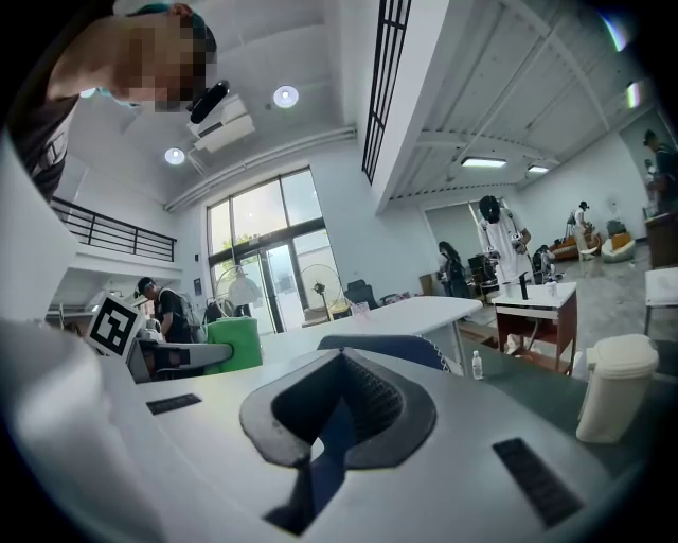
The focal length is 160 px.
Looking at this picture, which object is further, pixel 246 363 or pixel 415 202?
pixel 415 202

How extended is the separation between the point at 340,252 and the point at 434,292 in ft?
7.176

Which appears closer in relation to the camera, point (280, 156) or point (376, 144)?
point (376, 144)

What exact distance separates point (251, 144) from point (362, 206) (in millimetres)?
3560

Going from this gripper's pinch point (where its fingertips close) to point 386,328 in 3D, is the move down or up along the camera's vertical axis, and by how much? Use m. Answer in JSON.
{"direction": "down", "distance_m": 0.155}

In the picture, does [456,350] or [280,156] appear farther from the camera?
[280,156]

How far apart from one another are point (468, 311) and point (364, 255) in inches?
118.06

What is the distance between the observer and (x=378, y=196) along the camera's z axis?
288.5 cm

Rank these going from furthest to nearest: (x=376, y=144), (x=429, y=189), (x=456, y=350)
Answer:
(x=429, y=189) > (x=376, y=144) > (x=456, y=350)

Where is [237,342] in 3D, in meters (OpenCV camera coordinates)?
(-0.151, 0.104, 0.204)

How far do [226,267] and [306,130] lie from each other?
4.191 meters

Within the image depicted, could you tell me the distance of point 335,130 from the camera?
325.0 centimetres

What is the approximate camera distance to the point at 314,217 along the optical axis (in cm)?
377.8

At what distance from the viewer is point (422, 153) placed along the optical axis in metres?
2.027

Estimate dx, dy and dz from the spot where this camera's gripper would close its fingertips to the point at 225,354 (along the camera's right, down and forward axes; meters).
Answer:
(-0.152, 0.061, 0.074)

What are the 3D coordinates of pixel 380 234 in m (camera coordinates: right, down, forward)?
(0.893, -0.811, 3.435)

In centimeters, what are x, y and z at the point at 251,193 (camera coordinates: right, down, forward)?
(-249.6, -220.7, 395.3)

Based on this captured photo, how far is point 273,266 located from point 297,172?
2642mm

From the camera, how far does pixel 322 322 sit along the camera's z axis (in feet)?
8.948

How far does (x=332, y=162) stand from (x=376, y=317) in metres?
4.206

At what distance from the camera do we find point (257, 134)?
328.7cm

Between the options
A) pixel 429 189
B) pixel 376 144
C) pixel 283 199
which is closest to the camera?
pixel 376 144

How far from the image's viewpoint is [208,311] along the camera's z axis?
3137 mm

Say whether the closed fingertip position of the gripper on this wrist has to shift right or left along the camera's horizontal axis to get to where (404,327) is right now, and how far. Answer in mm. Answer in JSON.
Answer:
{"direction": "right", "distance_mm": 224}

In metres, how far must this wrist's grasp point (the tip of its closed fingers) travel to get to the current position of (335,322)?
0.888

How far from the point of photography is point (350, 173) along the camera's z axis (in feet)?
11.884

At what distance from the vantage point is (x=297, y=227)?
3756 mm
